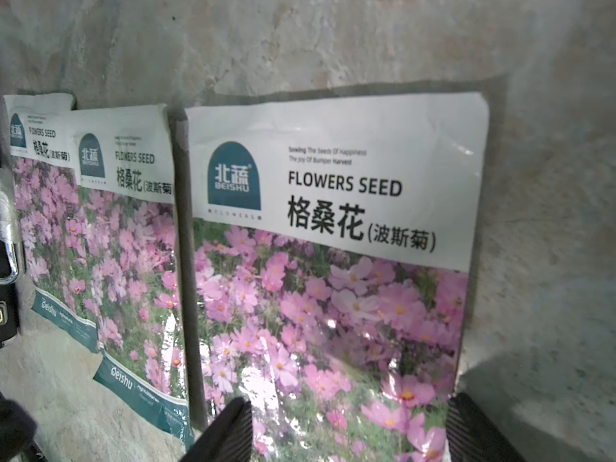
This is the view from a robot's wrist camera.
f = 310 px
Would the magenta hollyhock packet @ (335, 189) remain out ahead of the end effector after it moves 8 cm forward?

No

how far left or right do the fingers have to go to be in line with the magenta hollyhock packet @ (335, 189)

Left 0.3 cm

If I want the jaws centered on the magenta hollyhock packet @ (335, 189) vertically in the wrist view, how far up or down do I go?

Up 5.4 cm

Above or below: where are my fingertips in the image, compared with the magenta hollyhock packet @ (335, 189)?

Below

